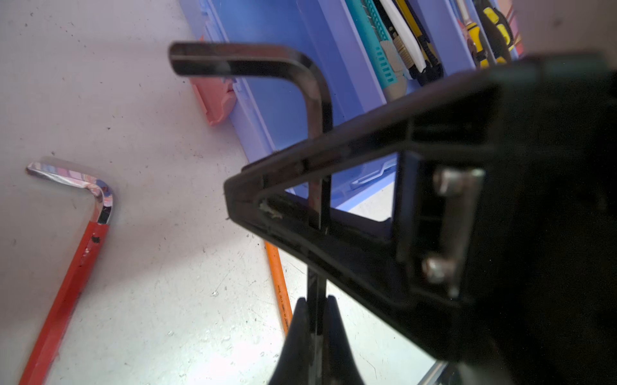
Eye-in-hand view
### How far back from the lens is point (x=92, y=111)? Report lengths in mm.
168 mm.

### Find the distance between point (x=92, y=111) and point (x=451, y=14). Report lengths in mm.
303 mm.

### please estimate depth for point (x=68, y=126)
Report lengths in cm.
16.0 cm.

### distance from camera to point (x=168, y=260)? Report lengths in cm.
17.4 cm.

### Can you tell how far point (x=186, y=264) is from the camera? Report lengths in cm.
17.9 cm.

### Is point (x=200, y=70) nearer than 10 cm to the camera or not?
Yep.

